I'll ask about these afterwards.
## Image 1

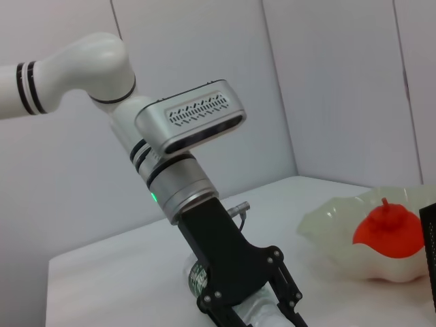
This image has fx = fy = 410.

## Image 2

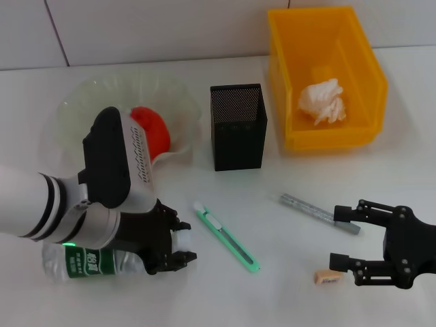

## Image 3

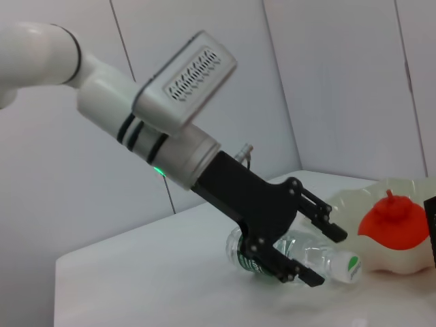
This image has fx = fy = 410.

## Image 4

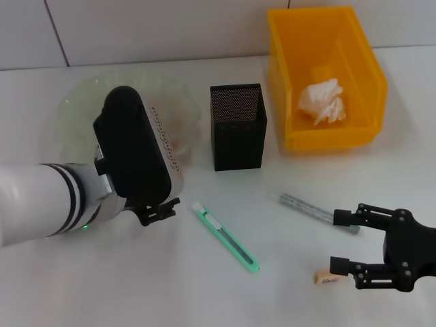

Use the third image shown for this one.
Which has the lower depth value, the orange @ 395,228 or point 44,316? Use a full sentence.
In the comparison between the orange @ 395,228 and point 44,316, the closer to the camera is the orange @ 395,228.

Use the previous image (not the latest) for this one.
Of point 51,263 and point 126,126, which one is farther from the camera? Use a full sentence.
Between point 126,126 and point 51,263, the object deeper in the scene is point 51,263.

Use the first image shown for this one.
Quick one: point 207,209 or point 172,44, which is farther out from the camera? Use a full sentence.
Depth comparison of point 172,44 and point 207,209: the farther is point 172,44.

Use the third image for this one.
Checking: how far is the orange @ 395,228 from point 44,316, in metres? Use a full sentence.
As the crow flies, the orange @ 395,228 to point 44,316 is 0.712 metres.

